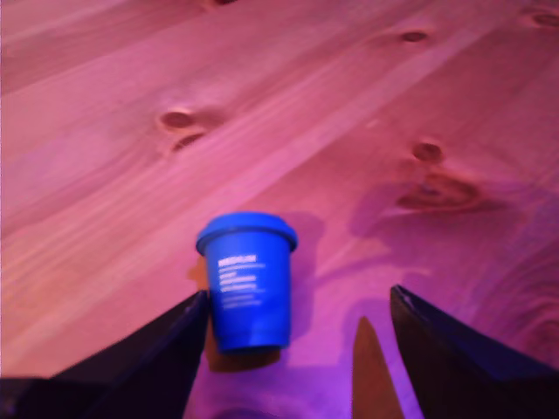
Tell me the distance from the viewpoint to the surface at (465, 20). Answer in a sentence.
From the viewpoint of this photo, the surface at (465, 20) is 11 inches away.

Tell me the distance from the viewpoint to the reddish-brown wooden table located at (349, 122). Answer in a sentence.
From the viewpoint of this photo, the reddish-brown wooden table located at (349, 122) is 8 inches away.

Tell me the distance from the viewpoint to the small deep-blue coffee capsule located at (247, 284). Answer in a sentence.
From the viewpoint of this photo, the small deep-blue coffee capsule located at (247, 284) is 5 inches away.

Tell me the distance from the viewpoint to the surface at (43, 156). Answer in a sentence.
From the viewpoint of this photo, the surface at (43, 156) is 7 inches away.

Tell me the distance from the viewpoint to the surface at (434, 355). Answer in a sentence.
From the viewpoint of this photo, the surface at (434, 355) is 4 inches away.

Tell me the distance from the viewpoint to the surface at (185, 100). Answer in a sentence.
From the viewpoint of this photo, the surface at (185, 100) is 8 inches away.

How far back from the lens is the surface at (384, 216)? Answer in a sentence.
From the viewpoint of this photo, the surface at (384, 216) is 7 inches away.

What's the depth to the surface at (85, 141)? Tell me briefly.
The scene depth at the surface at (85, 141) is 8 inches.

